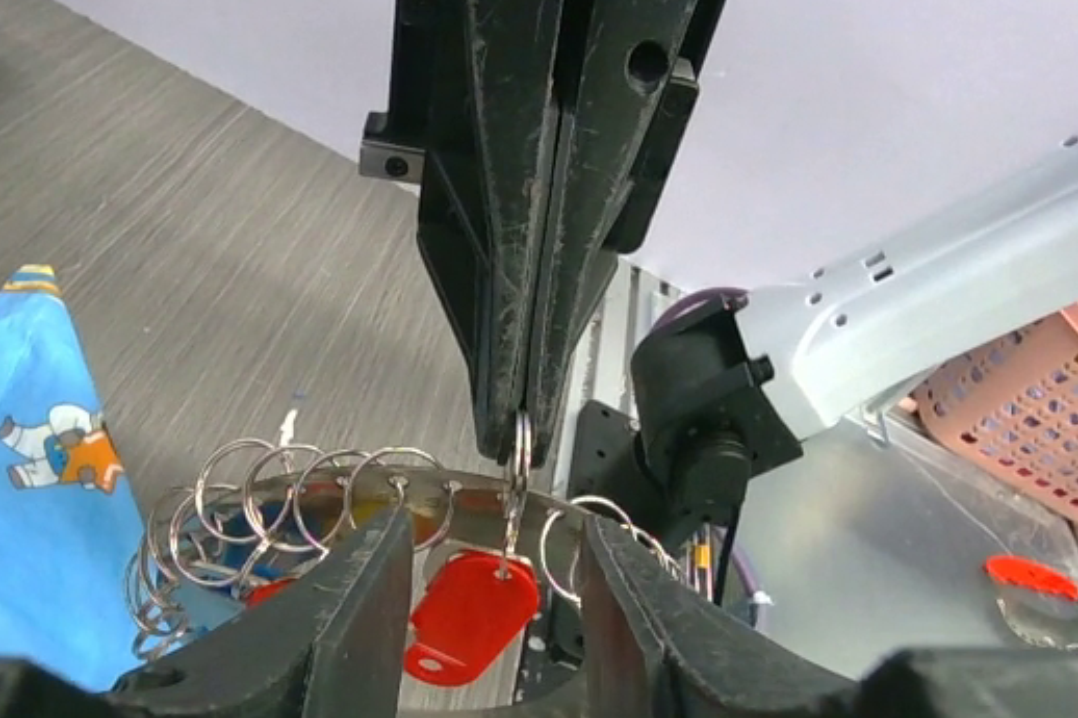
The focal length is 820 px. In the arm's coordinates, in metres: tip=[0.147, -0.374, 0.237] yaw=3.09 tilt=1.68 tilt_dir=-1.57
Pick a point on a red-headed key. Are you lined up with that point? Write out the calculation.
Red-headed key: at (473, 608)
Spot straight below the gripper: (424, 623)
Gap right in the picture ≈ 0.009 m
Gap up in the picture ≈ 0.003 m
Picture right, in the arm's axes = (cos(yaw), sin(yaw)) = (cos(3.09), sin(3.09)) = (-0.999, 0.052)
Picture up, in the arm's axes = (-sin(yaw), cos(yaw)) = (-0.052, -0.999)
Move = gap right · picture right + gap up · picture up = 0.009 · (-0.999, 0.052) + 0.003 · (-0.052, -0.999) = (-0.009, -0.003) m
Goal = tip + move = (0.147, -0.374) + (-0.009, -0.003) = (0.138, -0.377) m
Length of the move = √((-0.009)² + (-0.003)²) = 0.009 m
Lined up (within 0.02 m)? 0.009 < 0.02, so yes
